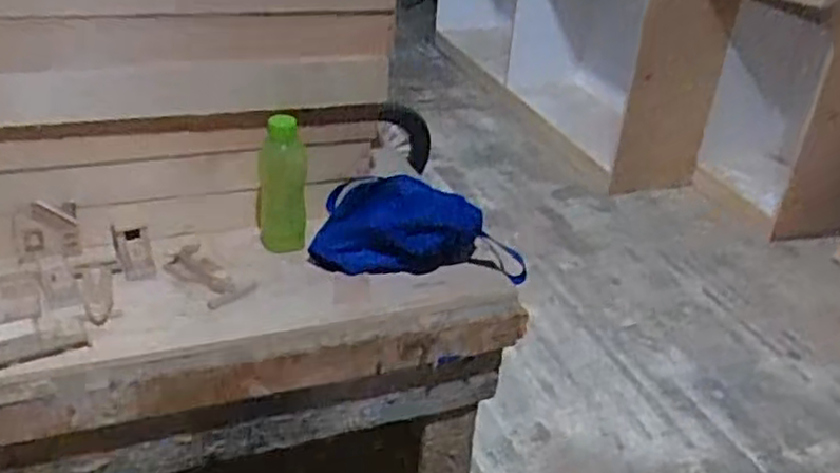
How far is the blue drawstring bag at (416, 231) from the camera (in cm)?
119.1
